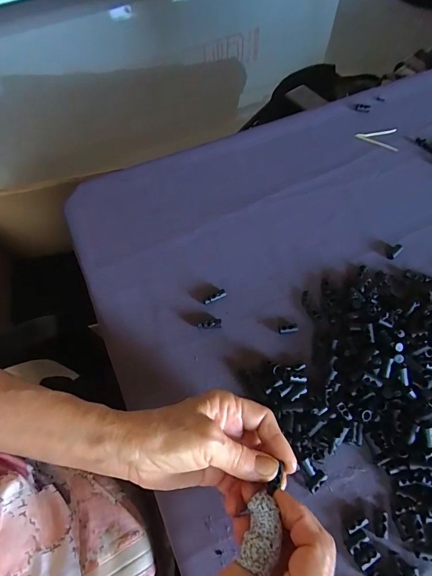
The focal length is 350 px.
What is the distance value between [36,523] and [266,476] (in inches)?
6.07

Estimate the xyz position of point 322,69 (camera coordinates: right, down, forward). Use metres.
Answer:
(0.240, -0.492, 0.797)

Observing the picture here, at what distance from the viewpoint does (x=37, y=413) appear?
0.247 meters

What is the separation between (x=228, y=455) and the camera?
0.235m

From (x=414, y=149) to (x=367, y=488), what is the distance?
42.2cm

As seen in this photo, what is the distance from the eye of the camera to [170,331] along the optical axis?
0.354 m

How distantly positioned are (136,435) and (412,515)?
227mm

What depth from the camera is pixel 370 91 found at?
527 mm

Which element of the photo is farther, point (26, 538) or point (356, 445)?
point (356, 445)

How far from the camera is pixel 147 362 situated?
1.102ft

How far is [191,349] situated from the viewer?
13.60 inches

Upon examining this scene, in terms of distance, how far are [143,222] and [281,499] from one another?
306mm

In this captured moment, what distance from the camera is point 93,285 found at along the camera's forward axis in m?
0.368

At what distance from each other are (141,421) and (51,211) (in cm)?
74.9

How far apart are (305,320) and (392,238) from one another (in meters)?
0.151

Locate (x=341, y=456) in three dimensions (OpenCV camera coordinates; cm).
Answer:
(10.8, 14.5, 30.4)

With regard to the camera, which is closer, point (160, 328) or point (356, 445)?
point (356, 445)

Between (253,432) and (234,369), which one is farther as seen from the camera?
(234,369)

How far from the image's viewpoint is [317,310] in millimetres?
362

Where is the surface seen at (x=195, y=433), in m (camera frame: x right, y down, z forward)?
(-0.013, 0.095, 0.231)

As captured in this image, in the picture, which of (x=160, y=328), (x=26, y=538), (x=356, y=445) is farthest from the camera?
(x=160, y=328)

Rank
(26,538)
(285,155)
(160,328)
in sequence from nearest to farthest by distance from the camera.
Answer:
(26,538), (160,328), (285,155)

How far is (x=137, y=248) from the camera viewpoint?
0.398 metres
